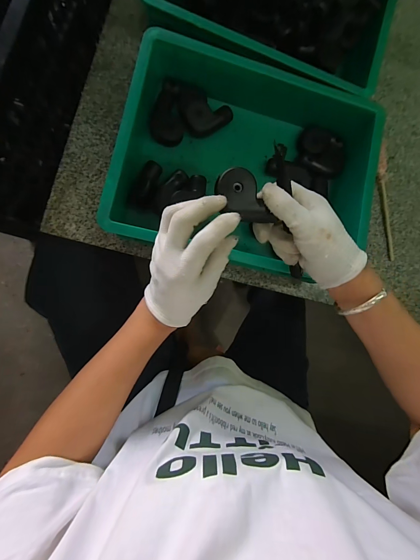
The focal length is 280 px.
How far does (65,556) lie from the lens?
212 millimetres

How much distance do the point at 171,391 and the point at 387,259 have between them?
1.344 ft

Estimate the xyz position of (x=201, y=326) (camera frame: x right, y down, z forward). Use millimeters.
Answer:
(-34, 185, 1157)

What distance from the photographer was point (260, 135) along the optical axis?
435 millimetres

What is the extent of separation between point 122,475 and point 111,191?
0.297m

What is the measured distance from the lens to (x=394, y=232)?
18.67 inches

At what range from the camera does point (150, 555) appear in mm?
199

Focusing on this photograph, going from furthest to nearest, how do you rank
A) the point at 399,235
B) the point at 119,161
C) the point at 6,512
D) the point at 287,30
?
the point at 399,235 > the point at 287,30 > the point at 119,161 > the point at 6,512

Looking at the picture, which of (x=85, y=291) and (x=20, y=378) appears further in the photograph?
(x=20, y=378)

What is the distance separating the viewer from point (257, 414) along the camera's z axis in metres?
0.395

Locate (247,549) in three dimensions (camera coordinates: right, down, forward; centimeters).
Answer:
(2.7, 19.2, 21.3)

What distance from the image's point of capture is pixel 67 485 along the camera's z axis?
273mm

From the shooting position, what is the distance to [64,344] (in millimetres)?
459

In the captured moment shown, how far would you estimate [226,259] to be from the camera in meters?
0.294

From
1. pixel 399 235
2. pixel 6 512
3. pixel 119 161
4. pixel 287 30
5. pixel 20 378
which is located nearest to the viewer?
pixel 6 512

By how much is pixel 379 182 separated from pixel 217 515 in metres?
0.499

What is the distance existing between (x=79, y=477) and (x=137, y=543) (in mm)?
111

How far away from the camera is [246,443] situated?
32.0cm

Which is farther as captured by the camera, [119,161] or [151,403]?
[151,403]

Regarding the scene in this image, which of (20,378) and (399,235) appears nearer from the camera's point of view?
(399,235)

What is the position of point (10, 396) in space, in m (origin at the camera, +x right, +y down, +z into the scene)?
(-0.788, 0.455, 1.151)

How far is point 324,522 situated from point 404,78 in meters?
0.652

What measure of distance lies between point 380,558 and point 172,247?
0.274m
